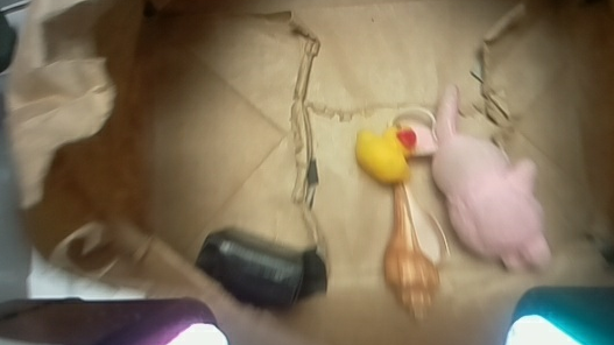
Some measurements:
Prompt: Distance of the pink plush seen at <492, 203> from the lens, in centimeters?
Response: Depth: 17.8 centimeters.

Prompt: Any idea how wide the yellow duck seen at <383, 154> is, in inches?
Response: Best guess: 1.1 inches.

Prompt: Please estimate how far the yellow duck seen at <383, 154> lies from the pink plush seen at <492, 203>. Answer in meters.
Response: The distance is about 0.056 meters.

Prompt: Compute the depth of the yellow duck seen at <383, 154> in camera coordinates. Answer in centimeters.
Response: Depth: 18.8 centimeters.

